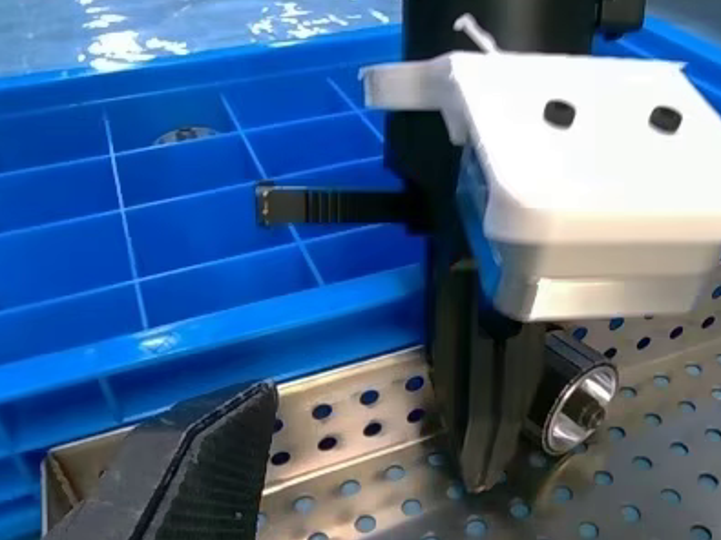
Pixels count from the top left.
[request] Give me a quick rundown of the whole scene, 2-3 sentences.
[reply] A blue plastic container with a grid of ribs fills the upper left, beside a perforated metal tray at the bottom and right. Black gripper parts reach into view, one of them with a white cover that has two dark holes. A short black cylinder with a shiny, reflective end is by the gripper, over the metal tray.
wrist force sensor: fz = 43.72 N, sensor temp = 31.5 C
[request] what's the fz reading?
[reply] 43.72 N
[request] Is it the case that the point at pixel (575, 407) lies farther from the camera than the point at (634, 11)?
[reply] yep
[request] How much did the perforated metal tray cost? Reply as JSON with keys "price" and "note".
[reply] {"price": null, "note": "can't tell the price from a photo"}
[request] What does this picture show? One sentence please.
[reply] A wrist or gripper camera view of black gripper parts, one with a white cover, above a perforated metal tray next to a blue plastic bin with a ribbed grid.
